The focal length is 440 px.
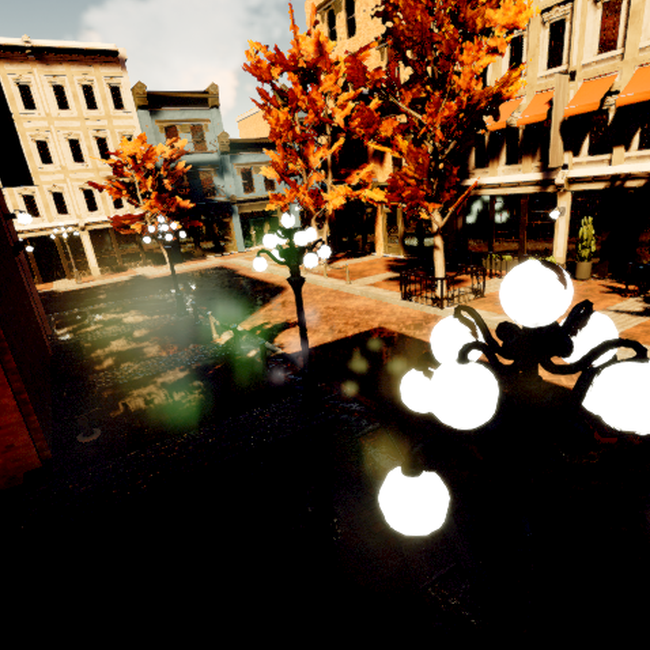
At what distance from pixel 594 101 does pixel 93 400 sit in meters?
16.5

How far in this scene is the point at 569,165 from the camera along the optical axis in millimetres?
16001

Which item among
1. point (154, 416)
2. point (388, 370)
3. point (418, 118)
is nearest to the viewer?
point (154, 416)

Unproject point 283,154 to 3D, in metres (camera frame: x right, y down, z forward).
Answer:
(-1.90, -7.84, 20.95)

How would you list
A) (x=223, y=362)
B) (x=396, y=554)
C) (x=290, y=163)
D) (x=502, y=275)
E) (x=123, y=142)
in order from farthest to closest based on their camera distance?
(x=123, y=142) → (x=290, y=163) → (x=502, y=275) → (x=223, y=362) → (x=396, y=554)

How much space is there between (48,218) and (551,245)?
29.3m

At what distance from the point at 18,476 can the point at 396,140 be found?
12280 mm

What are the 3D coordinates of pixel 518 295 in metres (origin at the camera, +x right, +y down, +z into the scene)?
(0.70, -0.10, 1.56)

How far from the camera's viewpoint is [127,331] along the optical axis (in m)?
15.7

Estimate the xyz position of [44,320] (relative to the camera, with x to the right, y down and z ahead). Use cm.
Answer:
(-1032, -11, 1628)

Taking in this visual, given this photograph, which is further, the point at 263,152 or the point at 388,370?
the point at 263,152

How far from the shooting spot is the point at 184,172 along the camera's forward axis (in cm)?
3008

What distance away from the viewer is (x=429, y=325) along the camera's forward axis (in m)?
13.1

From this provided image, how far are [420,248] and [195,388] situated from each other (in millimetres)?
16159

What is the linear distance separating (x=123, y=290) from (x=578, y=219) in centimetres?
2244

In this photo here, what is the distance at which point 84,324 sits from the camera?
1751 cm

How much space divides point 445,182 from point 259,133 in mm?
29957

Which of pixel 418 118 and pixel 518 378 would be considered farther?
pixel 418 118

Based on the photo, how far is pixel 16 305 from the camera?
395 inches

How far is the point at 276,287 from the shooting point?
2098cm

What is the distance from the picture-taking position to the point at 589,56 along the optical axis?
1494 centimetres

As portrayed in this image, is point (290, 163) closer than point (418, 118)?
No

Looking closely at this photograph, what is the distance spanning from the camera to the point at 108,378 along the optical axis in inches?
447
